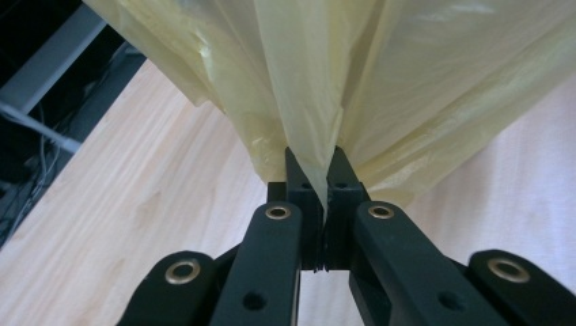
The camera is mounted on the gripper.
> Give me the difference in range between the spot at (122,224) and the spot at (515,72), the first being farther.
16.7 centimeters.
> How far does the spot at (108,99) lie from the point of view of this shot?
174.0 centimeters.
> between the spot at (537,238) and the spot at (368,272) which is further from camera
The spot at (537,238).
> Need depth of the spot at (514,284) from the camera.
5.3 centimeters.
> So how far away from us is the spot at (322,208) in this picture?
8.6 centimeters.
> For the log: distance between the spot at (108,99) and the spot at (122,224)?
177.2 centimeters.
